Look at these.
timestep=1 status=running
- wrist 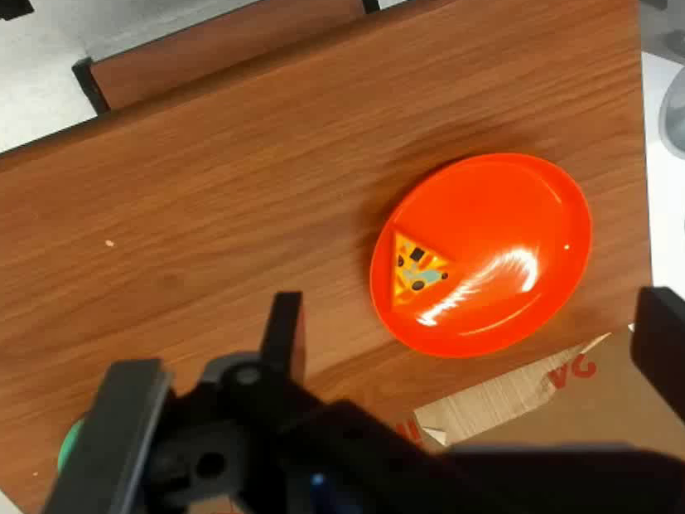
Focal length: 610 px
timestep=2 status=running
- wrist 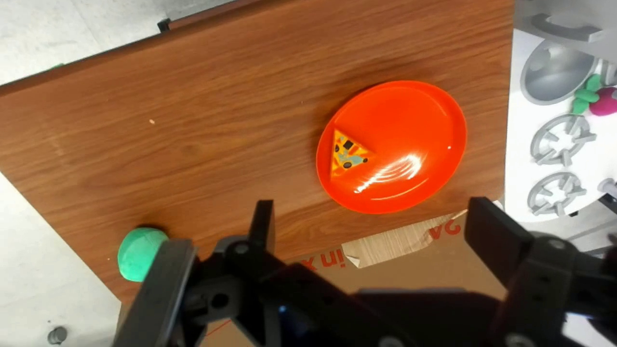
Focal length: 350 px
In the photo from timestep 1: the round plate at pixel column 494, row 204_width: 19.0 cm.
